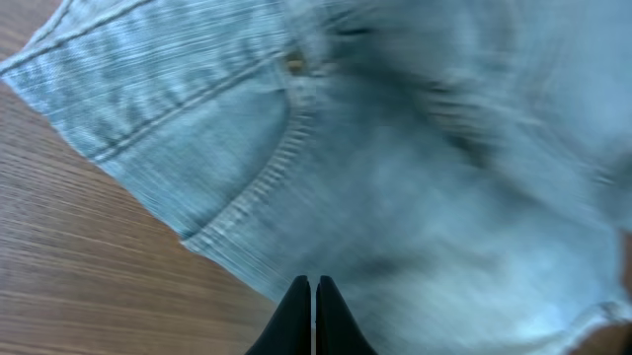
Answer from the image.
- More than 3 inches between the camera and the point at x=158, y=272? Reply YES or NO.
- YES
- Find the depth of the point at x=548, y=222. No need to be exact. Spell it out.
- ten inches
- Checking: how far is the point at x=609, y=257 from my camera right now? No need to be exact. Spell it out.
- twelve inches
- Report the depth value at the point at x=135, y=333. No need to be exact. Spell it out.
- seven inches
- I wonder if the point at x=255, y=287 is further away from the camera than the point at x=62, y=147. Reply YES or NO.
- YES
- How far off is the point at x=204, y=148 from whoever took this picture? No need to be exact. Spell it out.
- six inches
